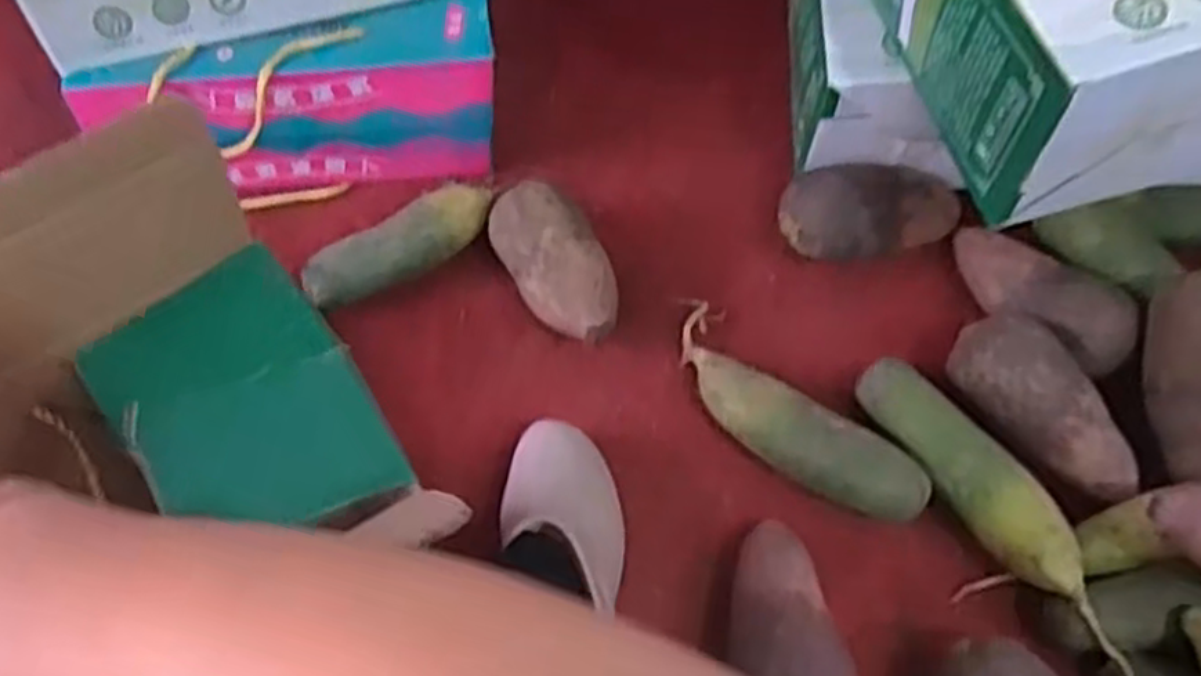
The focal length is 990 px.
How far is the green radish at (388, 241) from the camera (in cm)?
81.8
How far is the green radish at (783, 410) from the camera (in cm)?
75.9
